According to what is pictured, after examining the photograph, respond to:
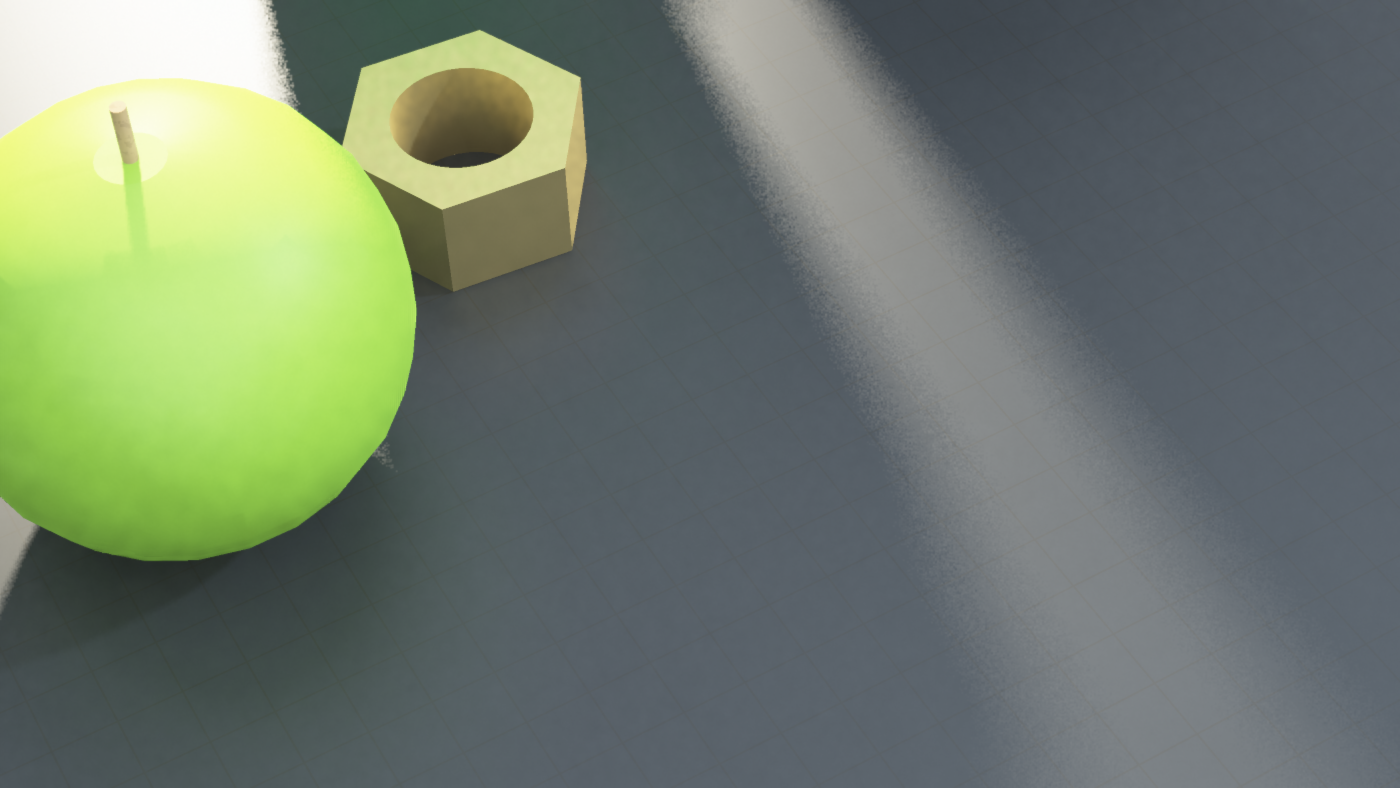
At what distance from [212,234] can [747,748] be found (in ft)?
0.358

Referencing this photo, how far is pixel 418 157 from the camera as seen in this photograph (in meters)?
0.483

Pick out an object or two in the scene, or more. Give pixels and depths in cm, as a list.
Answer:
- nut (466, 116): 48.2 cm

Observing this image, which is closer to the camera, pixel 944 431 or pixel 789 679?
pixel 789 679

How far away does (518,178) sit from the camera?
1.492 ft

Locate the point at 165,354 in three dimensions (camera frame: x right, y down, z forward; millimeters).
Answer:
(-75, -6, 381)

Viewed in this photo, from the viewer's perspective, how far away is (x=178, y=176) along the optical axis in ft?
1.276

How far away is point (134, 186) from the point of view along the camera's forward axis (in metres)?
0.387

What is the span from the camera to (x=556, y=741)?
1.332 ft

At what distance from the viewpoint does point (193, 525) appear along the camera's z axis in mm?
397

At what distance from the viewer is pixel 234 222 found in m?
0.387

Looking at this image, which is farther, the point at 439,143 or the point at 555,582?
the point at 439,143

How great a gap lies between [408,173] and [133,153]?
7.5 cm

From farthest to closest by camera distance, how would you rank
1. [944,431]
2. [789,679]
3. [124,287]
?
1. [944,431]
2. [789,679]
3. [124,287]

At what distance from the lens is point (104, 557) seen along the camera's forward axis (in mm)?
431

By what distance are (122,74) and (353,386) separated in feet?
0.437

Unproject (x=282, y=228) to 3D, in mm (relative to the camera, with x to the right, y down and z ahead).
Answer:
(-60, -24, 390)

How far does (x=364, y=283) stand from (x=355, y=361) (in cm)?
1.2
